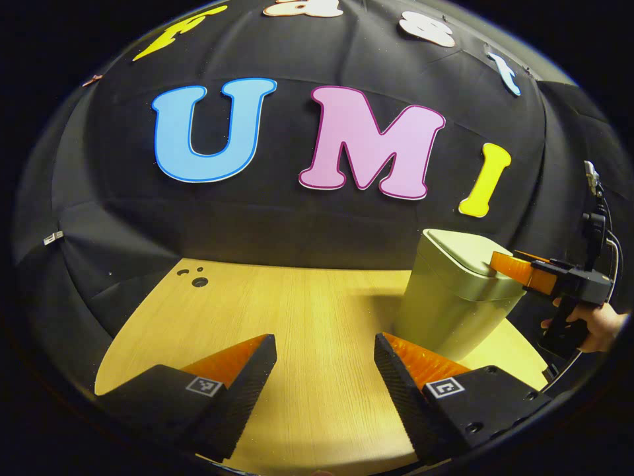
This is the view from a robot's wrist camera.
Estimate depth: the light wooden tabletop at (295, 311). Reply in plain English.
The range from the camera to the light wooden tabletop at (295, 311) is 49.4 centimeters.

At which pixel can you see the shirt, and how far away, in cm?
I don't see the shirt anywhere in the frame.

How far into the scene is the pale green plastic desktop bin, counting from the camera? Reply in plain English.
The depth at the pale green plastic desktop bin is 24.7 centimeters.

